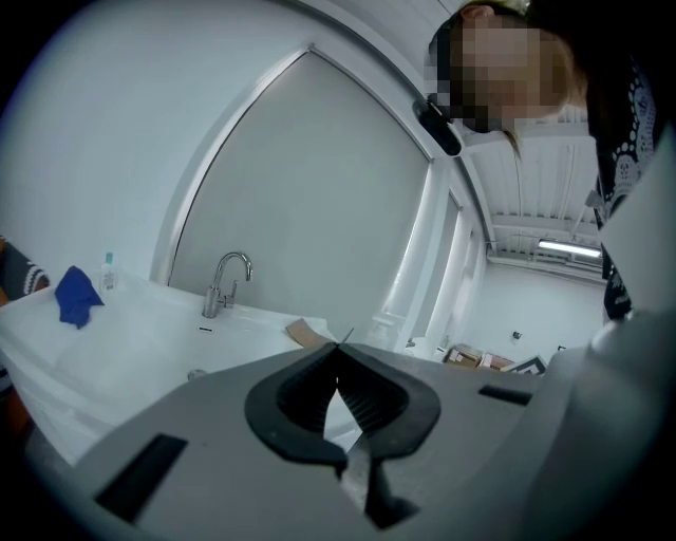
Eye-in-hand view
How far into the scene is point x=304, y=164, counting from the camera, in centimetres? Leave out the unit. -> 78.8
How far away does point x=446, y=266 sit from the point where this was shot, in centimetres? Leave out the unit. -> 198.8
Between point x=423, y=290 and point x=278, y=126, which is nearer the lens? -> point x=278, y=126
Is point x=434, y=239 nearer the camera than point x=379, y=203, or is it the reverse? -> point x=379, y=203
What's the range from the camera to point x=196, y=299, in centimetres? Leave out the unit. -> 47.6
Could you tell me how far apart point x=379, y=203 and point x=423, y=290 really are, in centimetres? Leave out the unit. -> 87.7
